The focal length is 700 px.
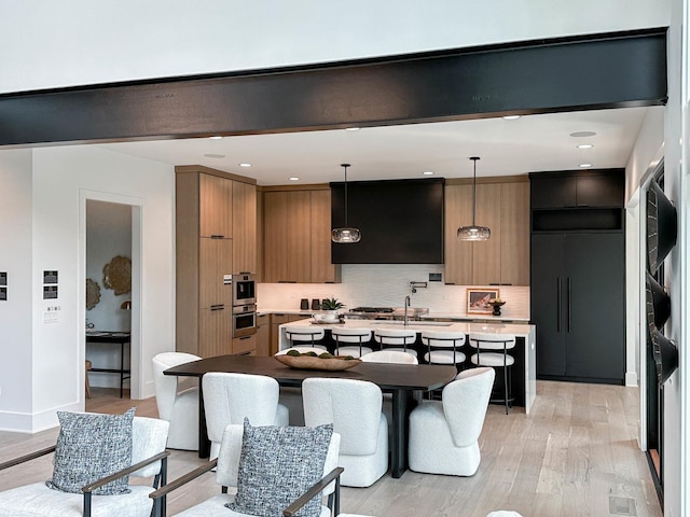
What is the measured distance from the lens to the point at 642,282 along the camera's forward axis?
586 cm

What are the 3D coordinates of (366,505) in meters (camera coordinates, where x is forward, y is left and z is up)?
(4.37, -0.13, -1.55)

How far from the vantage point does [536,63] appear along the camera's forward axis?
125 inches

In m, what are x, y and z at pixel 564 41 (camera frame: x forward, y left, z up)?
(3.12, -0.98, 0.97)

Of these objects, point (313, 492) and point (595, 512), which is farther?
point (595, 512)

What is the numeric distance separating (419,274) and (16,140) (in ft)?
21.3

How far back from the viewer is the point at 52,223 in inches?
250

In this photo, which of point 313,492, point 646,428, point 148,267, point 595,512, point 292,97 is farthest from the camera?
point 148,267

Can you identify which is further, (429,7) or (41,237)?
(41,237)

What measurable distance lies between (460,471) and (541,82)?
114 inches

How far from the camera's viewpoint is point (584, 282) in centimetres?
859

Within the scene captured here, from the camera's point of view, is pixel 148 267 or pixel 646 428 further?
pixel 148 267

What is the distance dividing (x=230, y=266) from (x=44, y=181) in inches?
113

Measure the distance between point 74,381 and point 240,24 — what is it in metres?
4.41

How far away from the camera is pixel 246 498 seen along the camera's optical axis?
10.3 feet

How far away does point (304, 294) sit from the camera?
10430 mm

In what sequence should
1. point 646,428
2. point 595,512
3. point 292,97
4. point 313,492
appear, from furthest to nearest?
point 646,428 > point 595,512 > point 292,97 > point 313,492

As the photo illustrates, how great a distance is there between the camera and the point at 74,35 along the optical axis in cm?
385

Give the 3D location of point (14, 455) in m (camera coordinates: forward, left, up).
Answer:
(5.43, 2.57, -1.53)

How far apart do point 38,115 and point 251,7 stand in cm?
147

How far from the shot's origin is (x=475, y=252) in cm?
923

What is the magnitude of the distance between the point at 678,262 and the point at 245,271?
6770 mm

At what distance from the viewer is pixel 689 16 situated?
2510mm
